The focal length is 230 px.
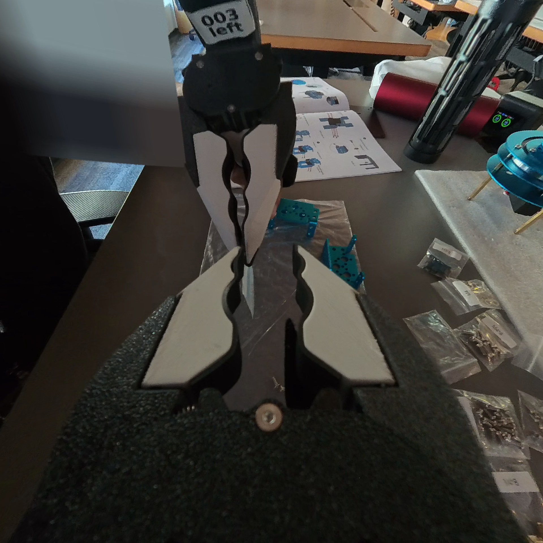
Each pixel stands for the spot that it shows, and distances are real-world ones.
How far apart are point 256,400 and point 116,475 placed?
150mm

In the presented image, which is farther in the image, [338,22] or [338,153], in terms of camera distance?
[338,22]

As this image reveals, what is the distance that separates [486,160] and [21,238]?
2.162 feet

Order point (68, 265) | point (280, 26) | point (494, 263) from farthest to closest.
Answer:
point (280, 26), point (68, 265), point (494, 263)

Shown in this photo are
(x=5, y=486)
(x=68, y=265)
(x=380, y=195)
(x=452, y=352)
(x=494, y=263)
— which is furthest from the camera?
(x=380, y=195)

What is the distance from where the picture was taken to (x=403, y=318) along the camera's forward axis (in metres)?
0.222

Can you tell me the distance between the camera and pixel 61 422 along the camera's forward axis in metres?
0.166

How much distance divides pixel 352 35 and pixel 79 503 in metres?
1.261

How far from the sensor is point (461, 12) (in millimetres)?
1743

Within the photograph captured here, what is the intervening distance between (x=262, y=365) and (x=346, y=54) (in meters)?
1.138

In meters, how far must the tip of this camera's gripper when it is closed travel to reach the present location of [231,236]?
0.032

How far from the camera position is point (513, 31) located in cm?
25.6

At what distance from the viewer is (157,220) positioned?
28.4cm

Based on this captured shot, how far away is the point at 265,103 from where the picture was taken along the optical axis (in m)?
0.161

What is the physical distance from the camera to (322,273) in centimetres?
10.7

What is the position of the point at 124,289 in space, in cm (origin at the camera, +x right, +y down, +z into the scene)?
(-14.8, 1.8, 22.9)

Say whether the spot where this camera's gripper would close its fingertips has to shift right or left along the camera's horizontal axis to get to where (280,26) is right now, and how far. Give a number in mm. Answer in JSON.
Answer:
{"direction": "right", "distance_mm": 35}

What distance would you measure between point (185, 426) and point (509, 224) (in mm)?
423

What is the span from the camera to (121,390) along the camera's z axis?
61mm

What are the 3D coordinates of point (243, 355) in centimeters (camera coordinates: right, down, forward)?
(-2.4, 7.3, 19.7)

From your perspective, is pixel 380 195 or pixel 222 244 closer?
pixel 222 244

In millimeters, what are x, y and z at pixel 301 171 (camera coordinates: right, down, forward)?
(47, -155, 354)

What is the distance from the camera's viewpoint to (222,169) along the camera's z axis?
165 millimetres

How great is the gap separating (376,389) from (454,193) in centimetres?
38.6

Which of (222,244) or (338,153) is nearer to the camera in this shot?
(222,244)

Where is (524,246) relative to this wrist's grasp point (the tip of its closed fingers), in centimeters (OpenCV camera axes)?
(30.7, -1.5, 12.4)

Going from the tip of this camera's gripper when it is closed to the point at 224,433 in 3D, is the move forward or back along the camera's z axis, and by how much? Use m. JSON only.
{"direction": "back", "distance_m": 0.103}
